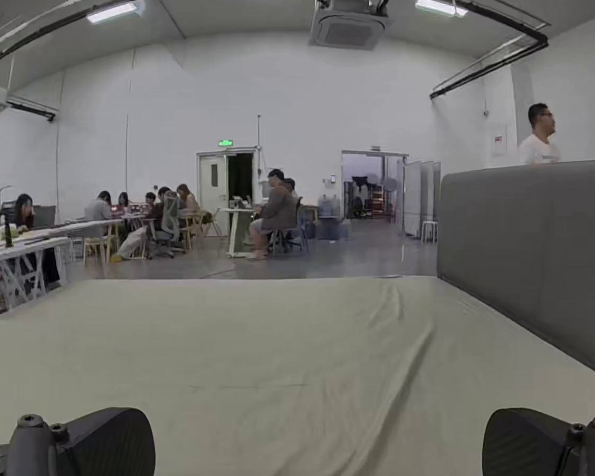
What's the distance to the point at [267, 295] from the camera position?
46.2 inches

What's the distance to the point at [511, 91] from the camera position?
229.8 inches

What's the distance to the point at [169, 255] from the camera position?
188.3 inches

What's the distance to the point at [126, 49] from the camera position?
249.9 inches

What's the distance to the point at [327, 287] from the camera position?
50.3 inches

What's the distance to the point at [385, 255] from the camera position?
191.3 inches

